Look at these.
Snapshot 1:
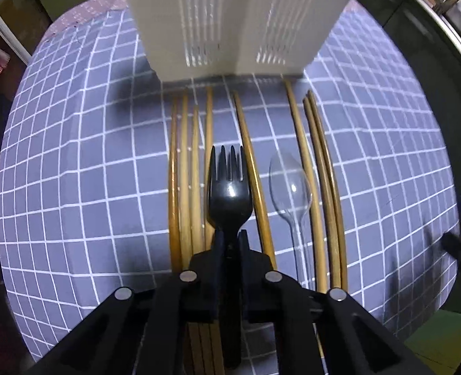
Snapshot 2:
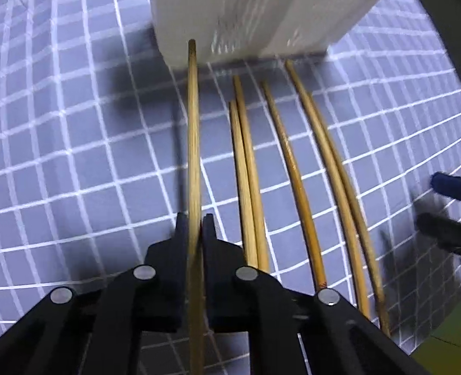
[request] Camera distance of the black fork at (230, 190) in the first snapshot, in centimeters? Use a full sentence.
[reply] The depth of the black fork at (230, 190) in the first snapshot is 11.2 centimeters.
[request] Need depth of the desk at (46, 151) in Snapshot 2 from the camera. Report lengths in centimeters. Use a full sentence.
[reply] Looking through the camera, the desk at (46, 151) in Snapshot 2 is about 13.4 centimeters away.
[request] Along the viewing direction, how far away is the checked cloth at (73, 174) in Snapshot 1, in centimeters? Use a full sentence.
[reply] The z-distance from the camera to the checked cloth at (73, 174) in Snapshot 1 is 11.9 centimeters.
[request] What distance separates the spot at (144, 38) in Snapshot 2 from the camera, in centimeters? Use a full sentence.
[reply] Looking through the camera, the spot at (144, 38) in Snapshot 2 is about 15.0 centimeters away.
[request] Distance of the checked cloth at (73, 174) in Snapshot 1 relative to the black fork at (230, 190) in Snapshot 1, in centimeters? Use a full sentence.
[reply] distance from the black fork at (230, 190) in Snapshot 1 to the checked cloth at (73, 174) in Snapshot 1 is roughly 11.5 centimeters
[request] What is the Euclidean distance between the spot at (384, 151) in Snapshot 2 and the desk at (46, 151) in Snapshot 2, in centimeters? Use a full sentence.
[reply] The direct distance between the spot at (384, 151) in Snapshot 2 and the desk at (46, 151) in Snapshot 2 works out to 24.0 centimeters.
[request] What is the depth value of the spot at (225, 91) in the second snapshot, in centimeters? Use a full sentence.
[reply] Looking through the camera, the spot at (225, 91) in the second snapshot is about 15.8 centimeters away.
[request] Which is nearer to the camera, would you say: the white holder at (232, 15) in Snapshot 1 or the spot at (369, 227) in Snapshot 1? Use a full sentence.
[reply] Out of the white holder at (232, 15) in Snapshot 1 and the spot at (369, 227) in Snapshot 1, closest to the camera is the white holder at (232, 15) in Snapshot 1.
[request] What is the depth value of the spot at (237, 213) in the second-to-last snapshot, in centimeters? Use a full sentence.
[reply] The z-distance from the camera to the spot at (237, 213) in the second-to-last snapshot is 11.0 centimeters.
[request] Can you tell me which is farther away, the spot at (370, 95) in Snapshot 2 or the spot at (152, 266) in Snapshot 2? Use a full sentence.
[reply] Depth comparison of the spot at (370, 95) in Snapshot 2 and the spot at (152, 266) in Snapshot 2: the farther is the spot at (370, 95) in Snapshot 2.
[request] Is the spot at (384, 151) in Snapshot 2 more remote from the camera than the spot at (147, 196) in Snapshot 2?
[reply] Yes
